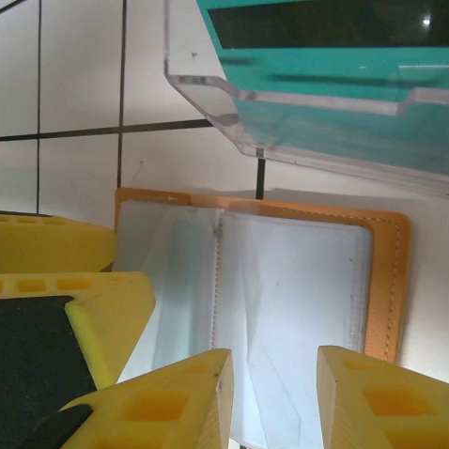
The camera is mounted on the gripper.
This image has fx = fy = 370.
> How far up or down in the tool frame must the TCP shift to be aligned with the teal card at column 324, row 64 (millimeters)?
up 68
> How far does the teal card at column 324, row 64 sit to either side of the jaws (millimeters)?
right 13
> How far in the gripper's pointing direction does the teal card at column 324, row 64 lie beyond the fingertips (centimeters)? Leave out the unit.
4.3
